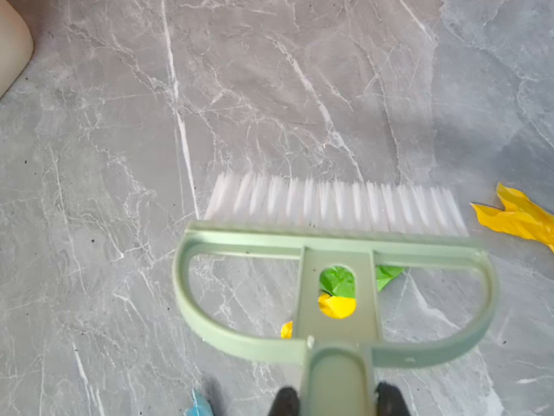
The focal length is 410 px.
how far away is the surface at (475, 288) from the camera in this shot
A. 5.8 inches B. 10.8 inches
B.
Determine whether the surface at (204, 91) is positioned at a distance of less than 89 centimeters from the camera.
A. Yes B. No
A.
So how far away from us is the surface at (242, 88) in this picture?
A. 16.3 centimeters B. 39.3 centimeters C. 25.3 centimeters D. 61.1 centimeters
B.
